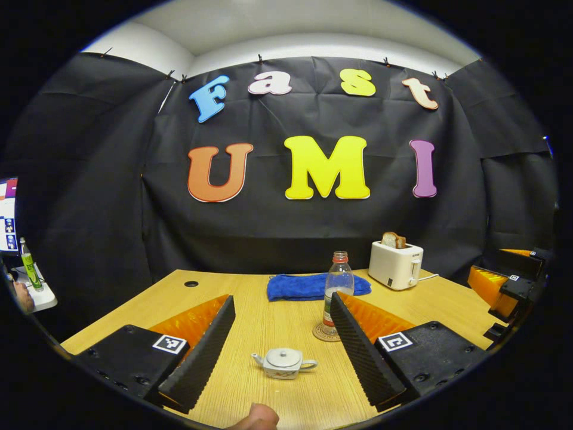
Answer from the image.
Estimate, in the real 3D scene, the distance from the spot at pixel 202,201 to the spot at pixel 418,213. Answer in centimeters. Digits only. 92.7
Is it more than 50 centimetres from the camera to the spot at pixel 357,141? Answer yes or no. Yes.
Estimate depth: the spot at pixel 202,201. Answer in centimeters. Digits only. 74.4
